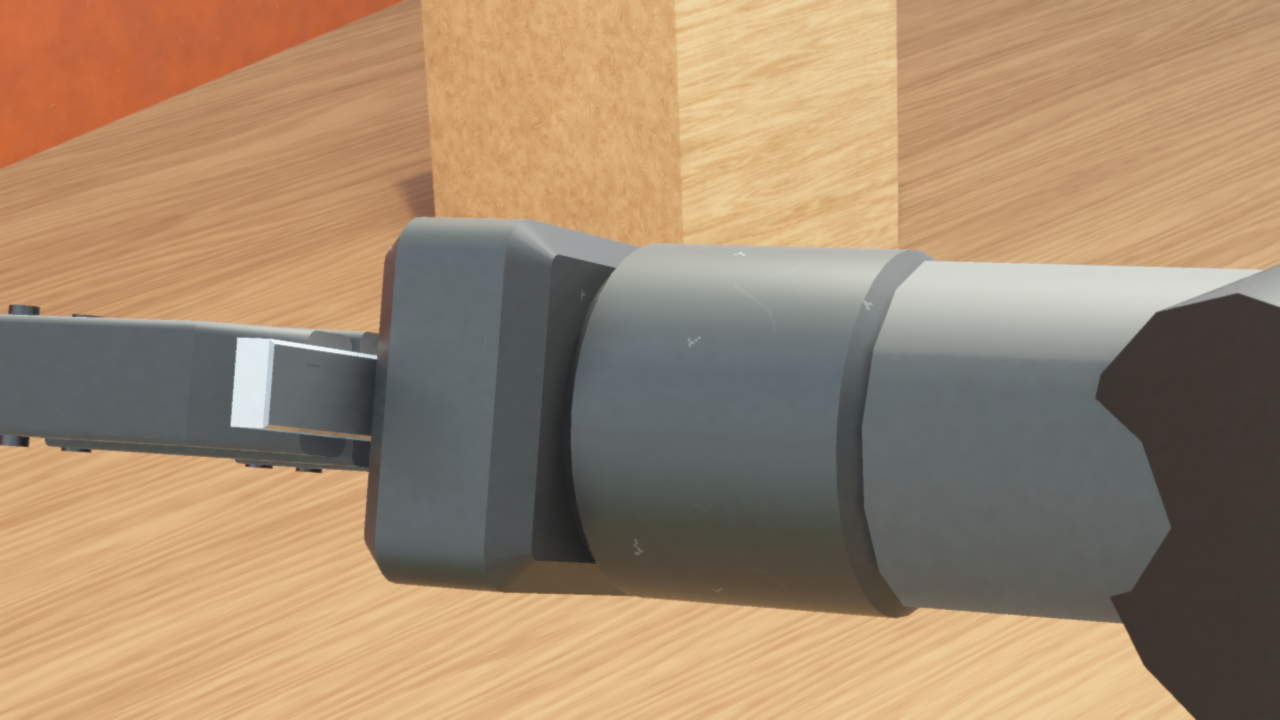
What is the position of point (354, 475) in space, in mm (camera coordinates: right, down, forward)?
(-280, 113, 3067)

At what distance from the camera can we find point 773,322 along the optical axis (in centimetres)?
41.6

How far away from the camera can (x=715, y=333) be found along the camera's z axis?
41.9cm

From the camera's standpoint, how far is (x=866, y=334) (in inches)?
16.20

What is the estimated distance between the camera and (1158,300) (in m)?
0.399

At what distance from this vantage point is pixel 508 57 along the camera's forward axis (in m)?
3.409

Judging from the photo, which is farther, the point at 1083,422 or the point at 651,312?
the point at 651,312

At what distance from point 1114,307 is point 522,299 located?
8.0 centimetres

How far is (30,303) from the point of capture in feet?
11.633

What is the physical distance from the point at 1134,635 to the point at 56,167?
369.9 cm

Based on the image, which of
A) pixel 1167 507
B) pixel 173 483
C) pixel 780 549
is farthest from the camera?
pixel 173 483

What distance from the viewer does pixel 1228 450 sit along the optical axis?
1.244 feet

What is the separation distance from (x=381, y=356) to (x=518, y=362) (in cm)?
2.2

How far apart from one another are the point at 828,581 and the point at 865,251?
1.80 inches

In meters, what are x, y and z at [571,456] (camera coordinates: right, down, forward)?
(-0.009, 0.013, 0.425)

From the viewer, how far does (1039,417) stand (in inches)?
15.63

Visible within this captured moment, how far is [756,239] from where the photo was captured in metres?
3.366

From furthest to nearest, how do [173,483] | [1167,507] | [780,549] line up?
1. [173,483]
2. [780,549]
3. [1167,507]

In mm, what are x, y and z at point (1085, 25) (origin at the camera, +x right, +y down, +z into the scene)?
(629, -472, 4413)

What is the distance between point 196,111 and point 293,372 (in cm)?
383.7

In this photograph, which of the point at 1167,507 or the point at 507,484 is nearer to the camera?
the point at 1167,507
